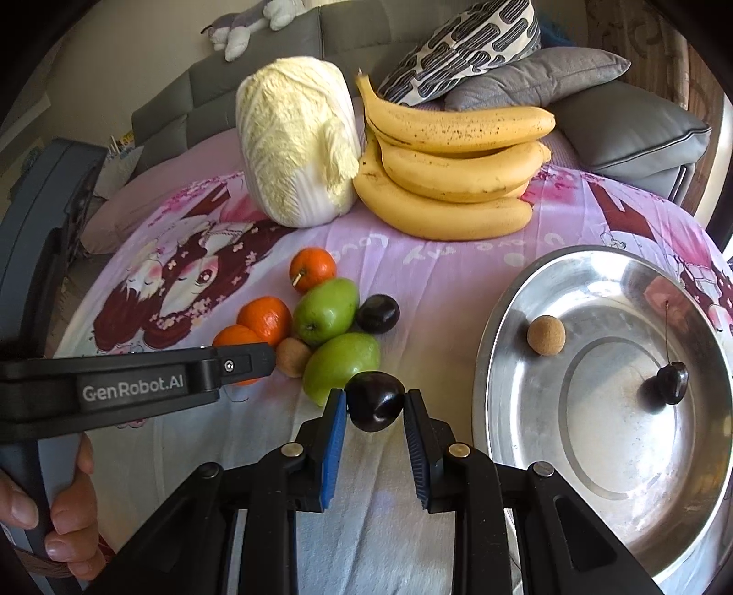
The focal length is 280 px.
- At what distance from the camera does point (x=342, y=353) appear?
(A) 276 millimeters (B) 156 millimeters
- B
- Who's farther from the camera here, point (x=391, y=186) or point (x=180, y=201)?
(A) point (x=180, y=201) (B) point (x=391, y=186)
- A
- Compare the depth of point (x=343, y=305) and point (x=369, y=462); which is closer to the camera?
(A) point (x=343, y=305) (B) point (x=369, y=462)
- B
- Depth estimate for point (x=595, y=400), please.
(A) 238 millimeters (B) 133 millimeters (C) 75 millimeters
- B
